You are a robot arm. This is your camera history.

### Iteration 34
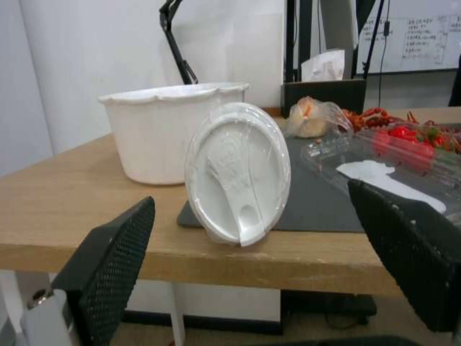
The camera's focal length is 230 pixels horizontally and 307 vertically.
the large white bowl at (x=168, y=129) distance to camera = 28.8 centimeters
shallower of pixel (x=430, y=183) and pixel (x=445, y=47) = pixel (x=430, y=183)

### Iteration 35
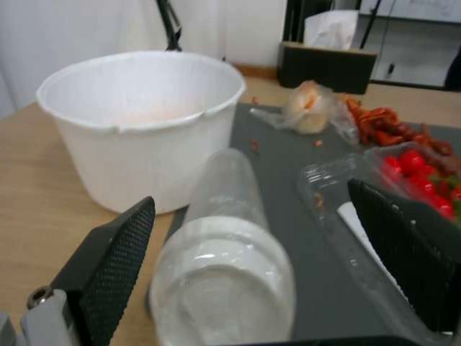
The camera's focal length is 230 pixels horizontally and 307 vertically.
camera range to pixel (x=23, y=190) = 28.2 centimeters

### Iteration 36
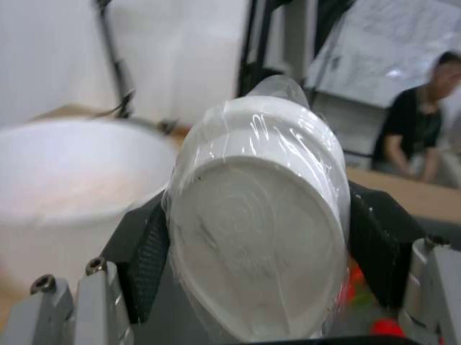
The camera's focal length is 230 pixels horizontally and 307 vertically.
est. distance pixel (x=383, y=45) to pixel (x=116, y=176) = 289.6 centimeters
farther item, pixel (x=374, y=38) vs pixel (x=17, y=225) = pixel (x=374, y=38)
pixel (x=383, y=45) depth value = 241.3 centimeters
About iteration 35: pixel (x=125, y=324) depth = 18.3 centimeters
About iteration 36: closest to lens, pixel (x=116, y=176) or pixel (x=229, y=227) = pixel (x=229, y=227)

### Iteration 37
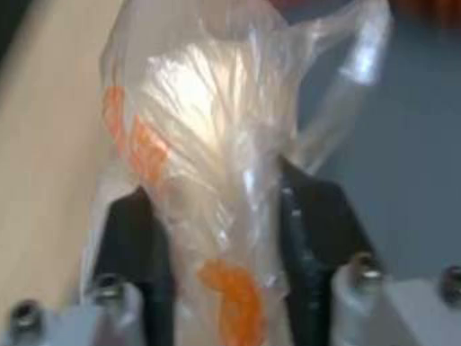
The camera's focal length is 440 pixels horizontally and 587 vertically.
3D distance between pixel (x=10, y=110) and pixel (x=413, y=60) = 21.7 centimeters
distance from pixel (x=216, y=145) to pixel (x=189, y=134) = 0.8 centimeters
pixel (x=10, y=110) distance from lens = 25.0 centimeters
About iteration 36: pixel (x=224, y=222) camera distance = 11.1 centimeters
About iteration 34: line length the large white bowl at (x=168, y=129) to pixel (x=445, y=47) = 303.1 centimeters
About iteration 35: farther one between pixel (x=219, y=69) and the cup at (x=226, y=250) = pixel (x=219, y=69)
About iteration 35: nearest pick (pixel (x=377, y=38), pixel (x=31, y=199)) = pixel (x=31, y=199)
